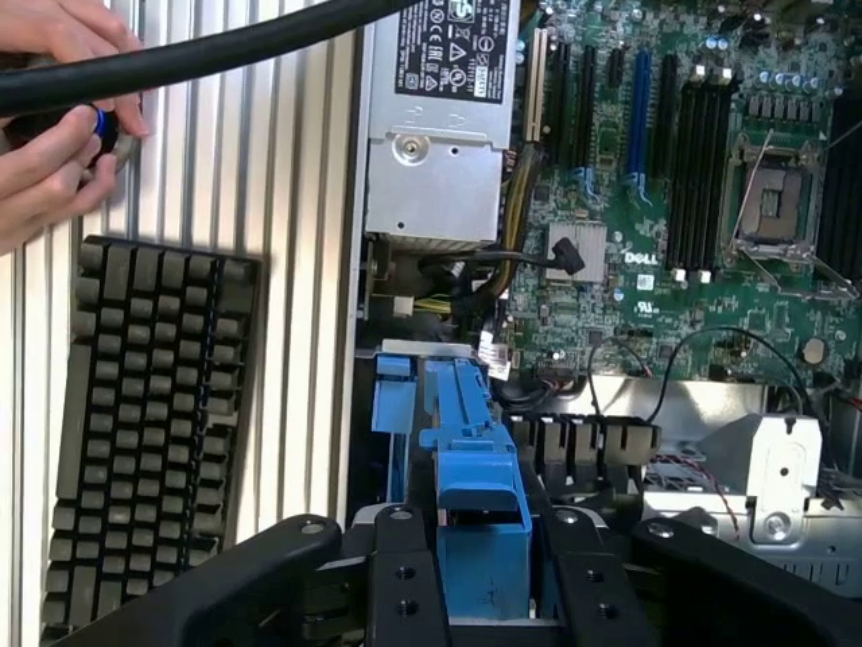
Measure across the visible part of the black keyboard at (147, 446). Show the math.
Actual size ≈ 12.2 cm
Opposite edges: (62, 438), (234, 455)
Size in the image = √((234 − 62)² + (455 − 438)²) = 173 px
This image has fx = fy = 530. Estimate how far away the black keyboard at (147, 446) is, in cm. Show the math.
Depth = focal length × actual size ÷ size in the image = 530 × 12.2 ÷ 173 = 37.4 cm
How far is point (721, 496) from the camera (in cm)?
32.1
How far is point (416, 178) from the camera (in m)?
0.249
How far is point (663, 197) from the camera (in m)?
0.409
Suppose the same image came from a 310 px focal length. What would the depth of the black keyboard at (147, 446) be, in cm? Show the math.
Depth = focal length × actual size ÷ size in the image = 310 × 12.2 ÷ 173 = 21.9 cm
